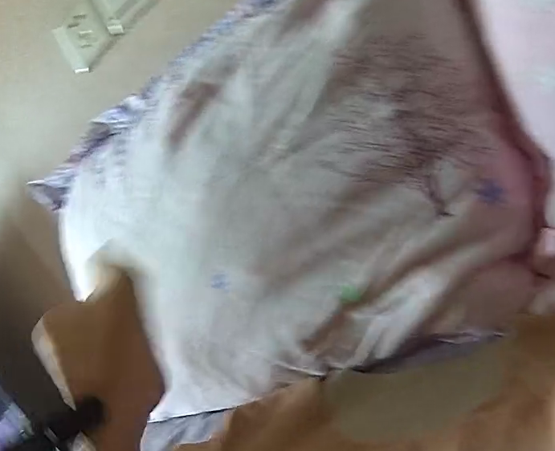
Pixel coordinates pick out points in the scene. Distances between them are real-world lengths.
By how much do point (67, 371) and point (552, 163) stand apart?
356 mm

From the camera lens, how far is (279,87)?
0.399 meters

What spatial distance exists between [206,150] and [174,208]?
0.193 ft

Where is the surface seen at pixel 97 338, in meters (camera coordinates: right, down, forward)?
(-0.113, 0.062, 0.287)

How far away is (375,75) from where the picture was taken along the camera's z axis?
38.2 centimetres

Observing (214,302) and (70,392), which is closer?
(70,392)

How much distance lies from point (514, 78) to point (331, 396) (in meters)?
0.294

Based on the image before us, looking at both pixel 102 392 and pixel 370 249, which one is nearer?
pixel 102 392

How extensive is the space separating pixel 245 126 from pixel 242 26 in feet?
0.337

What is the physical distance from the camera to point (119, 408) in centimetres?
27.9

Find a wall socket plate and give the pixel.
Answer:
(108, 15)

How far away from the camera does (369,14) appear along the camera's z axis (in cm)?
38.4

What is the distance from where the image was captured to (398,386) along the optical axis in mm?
365

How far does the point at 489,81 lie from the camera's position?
1.183ft

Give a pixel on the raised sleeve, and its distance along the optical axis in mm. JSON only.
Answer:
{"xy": [108, 360], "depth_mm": 285}

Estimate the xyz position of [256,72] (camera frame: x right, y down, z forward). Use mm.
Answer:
(-22, -129, 407)

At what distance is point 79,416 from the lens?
254 millimetres

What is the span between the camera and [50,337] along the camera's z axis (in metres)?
0.275
